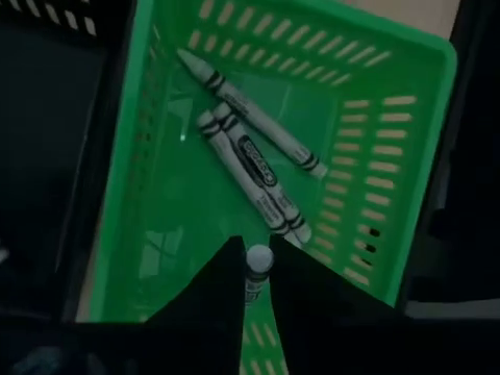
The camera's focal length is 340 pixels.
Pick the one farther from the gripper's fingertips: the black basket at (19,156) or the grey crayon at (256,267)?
the black basket

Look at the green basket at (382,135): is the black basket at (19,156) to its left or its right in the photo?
left

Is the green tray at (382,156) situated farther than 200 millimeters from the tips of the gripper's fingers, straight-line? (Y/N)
N

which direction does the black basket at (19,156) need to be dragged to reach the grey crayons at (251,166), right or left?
right

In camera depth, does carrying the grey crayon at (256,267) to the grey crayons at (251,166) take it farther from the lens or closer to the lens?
farther

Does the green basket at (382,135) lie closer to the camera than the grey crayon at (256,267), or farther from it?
farther

